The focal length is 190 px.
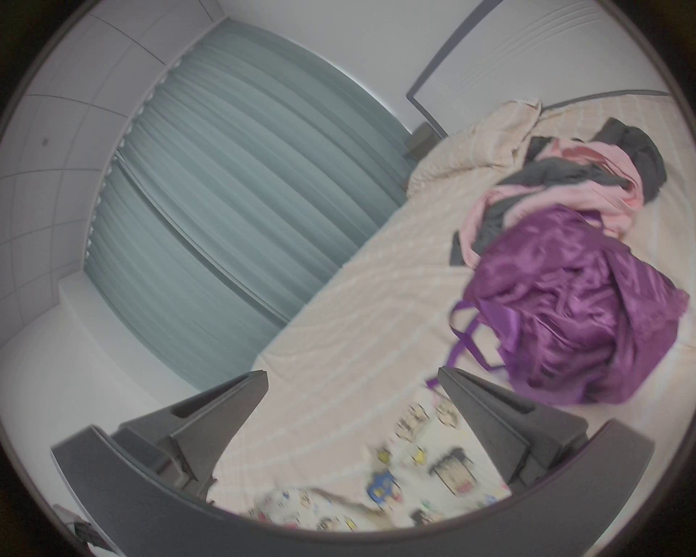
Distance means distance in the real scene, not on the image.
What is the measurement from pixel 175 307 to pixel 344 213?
1.698m

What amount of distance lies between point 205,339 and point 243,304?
0.608 m

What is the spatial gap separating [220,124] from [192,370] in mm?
2319

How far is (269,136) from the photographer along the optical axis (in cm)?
104.8

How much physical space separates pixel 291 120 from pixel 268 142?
0.225 meters

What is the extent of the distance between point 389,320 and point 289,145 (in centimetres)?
130.3

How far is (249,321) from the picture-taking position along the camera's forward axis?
1.422m

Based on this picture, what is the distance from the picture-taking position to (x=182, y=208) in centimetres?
110.7

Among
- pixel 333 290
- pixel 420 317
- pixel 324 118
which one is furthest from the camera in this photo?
pixel 324 118

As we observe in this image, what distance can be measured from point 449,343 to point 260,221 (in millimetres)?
1329

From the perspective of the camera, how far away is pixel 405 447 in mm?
182

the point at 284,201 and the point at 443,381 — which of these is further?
the point at 284,201

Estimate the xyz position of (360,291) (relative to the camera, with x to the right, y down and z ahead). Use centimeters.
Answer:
(4.6, 4.3, 64.4)

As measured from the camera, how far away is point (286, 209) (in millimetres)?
1215

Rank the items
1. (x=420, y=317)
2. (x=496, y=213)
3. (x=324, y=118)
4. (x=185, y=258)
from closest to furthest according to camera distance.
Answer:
1. (x=496, y=213)
2. (x=420, y=317)
3. (x=324, y=118)
4. (x=185, y=258)

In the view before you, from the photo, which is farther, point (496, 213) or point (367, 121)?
point (367, 121)

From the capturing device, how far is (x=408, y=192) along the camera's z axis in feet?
3.402

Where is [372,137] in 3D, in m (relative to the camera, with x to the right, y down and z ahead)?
(0.185, -1.044, 1.185)

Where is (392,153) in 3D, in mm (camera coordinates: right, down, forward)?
(346, -953, 1254)

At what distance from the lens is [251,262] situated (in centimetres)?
129.4

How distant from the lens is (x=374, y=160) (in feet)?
4.058

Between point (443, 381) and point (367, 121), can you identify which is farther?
point (367, 121)

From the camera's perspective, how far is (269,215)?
1.214 meters
